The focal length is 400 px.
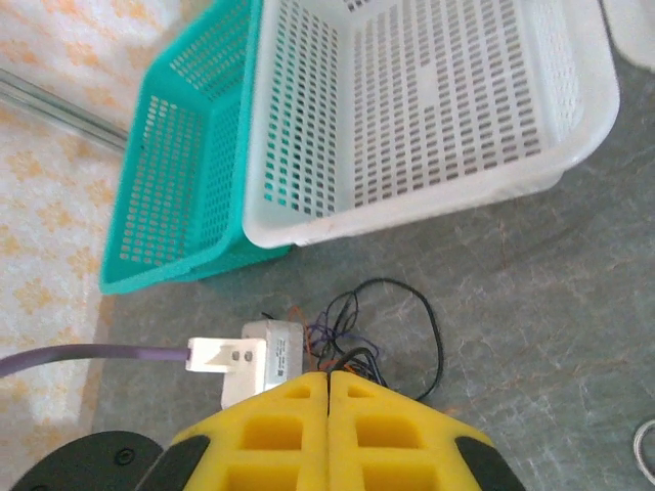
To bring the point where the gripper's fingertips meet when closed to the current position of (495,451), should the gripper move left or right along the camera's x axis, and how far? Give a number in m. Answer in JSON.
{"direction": "right", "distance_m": 0.024}

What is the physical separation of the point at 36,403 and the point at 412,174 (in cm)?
66.4

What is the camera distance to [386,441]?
7.2 cm

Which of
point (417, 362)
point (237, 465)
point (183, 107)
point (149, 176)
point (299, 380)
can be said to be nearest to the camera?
point (237, 465)

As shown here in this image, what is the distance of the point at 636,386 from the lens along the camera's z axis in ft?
0.763

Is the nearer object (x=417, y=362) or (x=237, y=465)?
(x=237, y=465)

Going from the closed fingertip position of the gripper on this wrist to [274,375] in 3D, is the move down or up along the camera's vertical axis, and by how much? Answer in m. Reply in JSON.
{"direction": "down", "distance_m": 0.040}

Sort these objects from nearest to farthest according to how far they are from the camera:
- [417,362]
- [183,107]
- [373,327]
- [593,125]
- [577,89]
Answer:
[593,125] < [577,89] < [417,362] < [373,327] < [183,107]

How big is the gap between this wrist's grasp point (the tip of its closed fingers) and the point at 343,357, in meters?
0.264

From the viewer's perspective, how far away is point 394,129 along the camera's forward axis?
0.391m

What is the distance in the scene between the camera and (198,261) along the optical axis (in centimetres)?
34.7

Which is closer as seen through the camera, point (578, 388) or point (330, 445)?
point (330, 445)

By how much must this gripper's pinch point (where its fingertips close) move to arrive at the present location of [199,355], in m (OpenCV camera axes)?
(-0.081, 0.034, 0.151)

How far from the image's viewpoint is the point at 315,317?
0.393 metres

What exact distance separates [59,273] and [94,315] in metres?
0.093

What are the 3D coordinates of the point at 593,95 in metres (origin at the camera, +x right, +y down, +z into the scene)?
(0.127, -0.071, 0.192)

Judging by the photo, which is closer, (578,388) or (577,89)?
(577,89)

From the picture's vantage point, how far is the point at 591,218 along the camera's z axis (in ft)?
0.890

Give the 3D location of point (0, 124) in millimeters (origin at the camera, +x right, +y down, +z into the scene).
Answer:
(-549, -196, 658)

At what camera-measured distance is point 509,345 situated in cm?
28.0

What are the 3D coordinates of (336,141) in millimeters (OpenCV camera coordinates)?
(5, -105, 419)

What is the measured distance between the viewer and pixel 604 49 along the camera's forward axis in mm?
193

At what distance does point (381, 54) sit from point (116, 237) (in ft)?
1.254

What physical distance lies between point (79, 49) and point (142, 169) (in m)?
0.257

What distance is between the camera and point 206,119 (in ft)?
2.048

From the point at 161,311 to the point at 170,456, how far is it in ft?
1.831

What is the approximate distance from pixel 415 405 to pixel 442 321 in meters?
0.253
